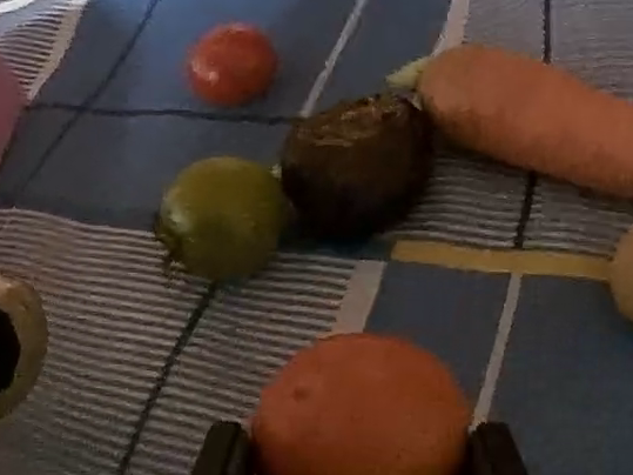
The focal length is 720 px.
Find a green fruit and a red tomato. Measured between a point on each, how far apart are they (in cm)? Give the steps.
Green fruit: at (226, 211), depth ~ 17.9 cm
Red tomato: at (231, 62), depth ~ 23.1 cm
Gap across the image ~ 5.3 cm
Depth gap = 23.1 - 17.9 = 5.2 cm
Straight-line distance = sqrt(gap across the image**2 + depth gap**2) = sqrt(5.3**2 + 5.2**2) = 7.4 cm
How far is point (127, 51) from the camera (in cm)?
28.0
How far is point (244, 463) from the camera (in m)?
0.112
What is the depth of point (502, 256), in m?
0.178
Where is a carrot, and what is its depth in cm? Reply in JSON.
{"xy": [519, 111], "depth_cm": 18.1}
